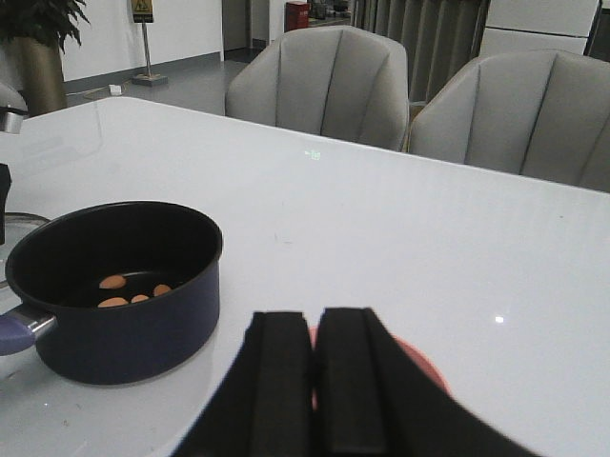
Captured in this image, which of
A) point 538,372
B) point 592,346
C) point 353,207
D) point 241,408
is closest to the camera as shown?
point 241,408

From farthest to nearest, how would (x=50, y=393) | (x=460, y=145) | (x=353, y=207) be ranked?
(x=460, y=145)
(x=353, y=207)
(x=50, y=393)

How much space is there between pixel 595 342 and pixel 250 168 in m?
0.53

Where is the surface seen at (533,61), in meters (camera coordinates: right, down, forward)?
(0.504, -0.341, 1.033)

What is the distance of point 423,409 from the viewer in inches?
2.94

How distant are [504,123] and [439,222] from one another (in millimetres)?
529

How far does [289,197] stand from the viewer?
2.287 feet

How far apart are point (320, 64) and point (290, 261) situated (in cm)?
81.2

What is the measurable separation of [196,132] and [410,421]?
2.989 ft

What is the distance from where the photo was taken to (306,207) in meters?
0.67

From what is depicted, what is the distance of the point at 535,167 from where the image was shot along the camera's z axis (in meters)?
1.04

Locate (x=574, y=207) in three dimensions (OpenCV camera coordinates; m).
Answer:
(0.405, -0.016, 0.706)

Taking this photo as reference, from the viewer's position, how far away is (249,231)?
60.3cm

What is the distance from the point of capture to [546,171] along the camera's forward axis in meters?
1.03

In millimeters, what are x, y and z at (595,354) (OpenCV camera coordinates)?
(270, 126, 436)

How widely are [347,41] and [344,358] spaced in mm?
1204

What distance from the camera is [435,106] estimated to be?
1.05 metres

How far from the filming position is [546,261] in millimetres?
573

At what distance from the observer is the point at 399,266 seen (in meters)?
0.55

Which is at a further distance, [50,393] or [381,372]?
[50,393]

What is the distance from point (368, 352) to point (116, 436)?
1.027ft

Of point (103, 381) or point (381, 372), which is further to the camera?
point (103, 381)
